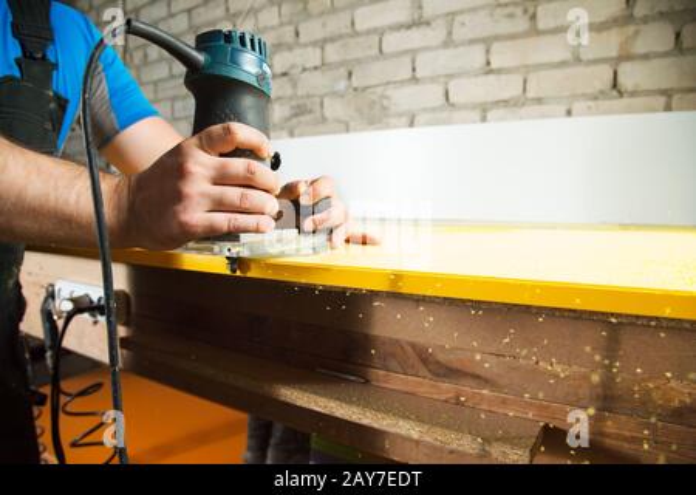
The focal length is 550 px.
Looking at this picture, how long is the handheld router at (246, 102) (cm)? 23.0 cm
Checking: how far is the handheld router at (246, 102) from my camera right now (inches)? 21.5 in
